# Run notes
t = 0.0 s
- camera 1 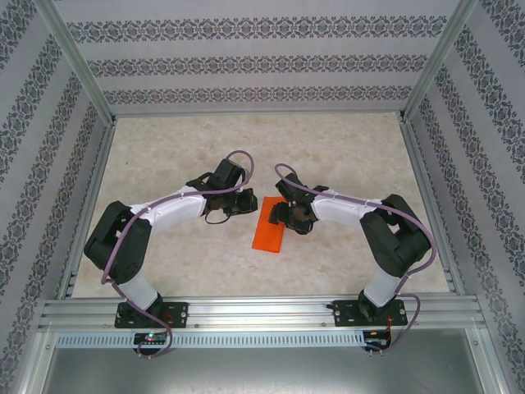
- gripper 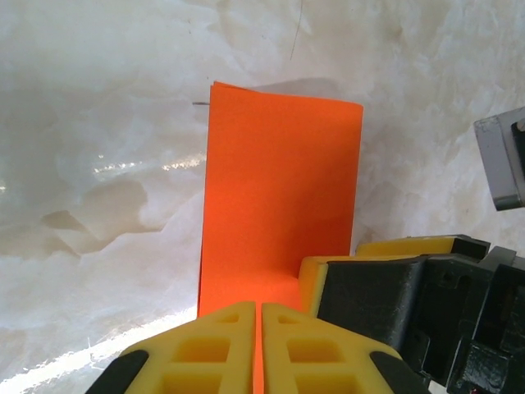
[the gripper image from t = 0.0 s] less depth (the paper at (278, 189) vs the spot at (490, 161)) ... The spot at (490, 161)
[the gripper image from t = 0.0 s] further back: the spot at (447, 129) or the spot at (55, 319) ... The spot at (447, 129)
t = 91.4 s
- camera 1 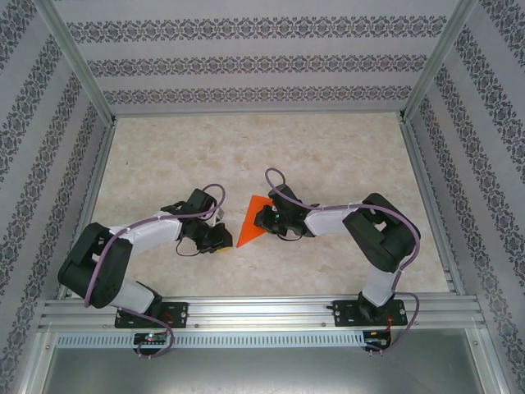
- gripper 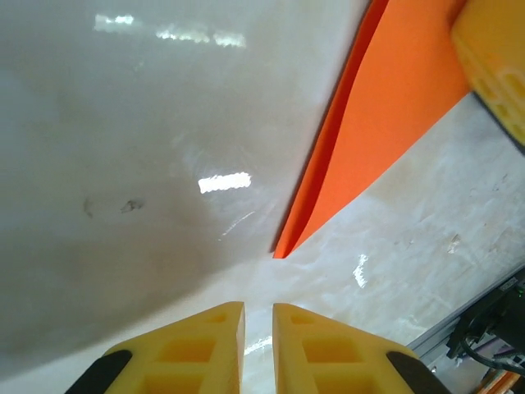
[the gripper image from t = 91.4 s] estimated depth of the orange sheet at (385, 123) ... 4.5 inches
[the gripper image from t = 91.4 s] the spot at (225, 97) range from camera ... 3.0 inches
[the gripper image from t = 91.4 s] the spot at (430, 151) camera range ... 5.7 inches
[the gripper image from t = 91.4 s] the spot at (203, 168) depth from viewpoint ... 3.2 inches
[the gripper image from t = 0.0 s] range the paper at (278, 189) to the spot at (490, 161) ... 3.8 inches
